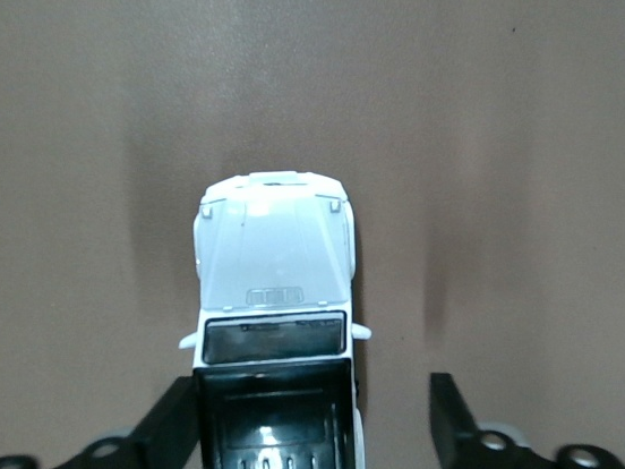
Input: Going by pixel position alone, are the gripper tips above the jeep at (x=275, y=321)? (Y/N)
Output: N
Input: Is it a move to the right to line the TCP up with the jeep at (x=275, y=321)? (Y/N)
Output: N
